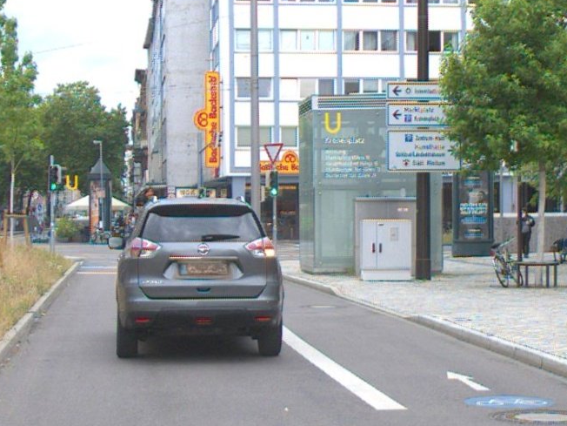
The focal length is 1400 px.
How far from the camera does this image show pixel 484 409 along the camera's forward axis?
37.4 ft

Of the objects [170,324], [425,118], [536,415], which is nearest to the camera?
[536,415]

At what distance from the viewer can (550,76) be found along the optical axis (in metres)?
28.1

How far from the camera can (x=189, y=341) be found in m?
14.7

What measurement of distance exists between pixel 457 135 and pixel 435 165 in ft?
2.85

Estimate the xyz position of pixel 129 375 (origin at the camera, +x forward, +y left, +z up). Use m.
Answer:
(14.04, 1.54, -1.55)

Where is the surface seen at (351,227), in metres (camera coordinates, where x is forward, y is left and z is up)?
(36.04, -1.76, -0.35)

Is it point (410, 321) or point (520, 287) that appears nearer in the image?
point (410, 321)

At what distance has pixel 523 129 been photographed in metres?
28.3

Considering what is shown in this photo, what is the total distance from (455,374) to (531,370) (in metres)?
0.86

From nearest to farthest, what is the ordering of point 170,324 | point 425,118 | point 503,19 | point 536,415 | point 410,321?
1. point 536,415
2. point 170,324
3. point 410,321
4. point 503,19
5. point 425,118

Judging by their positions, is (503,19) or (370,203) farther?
(370,203)

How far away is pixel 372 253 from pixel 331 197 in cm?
404

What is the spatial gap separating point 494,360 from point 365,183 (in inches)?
823

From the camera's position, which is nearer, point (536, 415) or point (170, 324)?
point (536, 415)

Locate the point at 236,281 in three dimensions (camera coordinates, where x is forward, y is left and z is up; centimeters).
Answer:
(1440, 47, -67)

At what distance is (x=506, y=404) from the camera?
1164 centimetres

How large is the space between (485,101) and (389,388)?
1670 cm

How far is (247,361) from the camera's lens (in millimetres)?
15395

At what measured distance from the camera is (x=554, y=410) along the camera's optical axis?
11.4m

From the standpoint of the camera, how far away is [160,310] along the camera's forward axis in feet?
46.7

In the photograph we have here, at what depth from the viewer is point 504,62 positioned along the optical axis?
94.8 ft

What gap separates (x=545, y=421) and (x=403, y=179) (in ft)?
84.3
